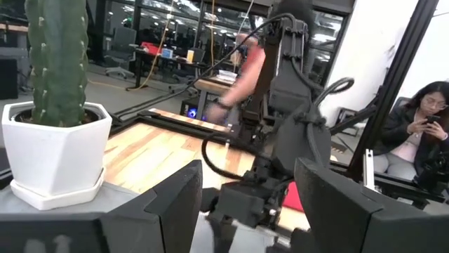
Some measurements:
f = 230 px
Measured against the claw, the white pot at (55,154) lies left.
Along the camera's viewing axis, the white pot at (55,154) is 311 millimeters out.
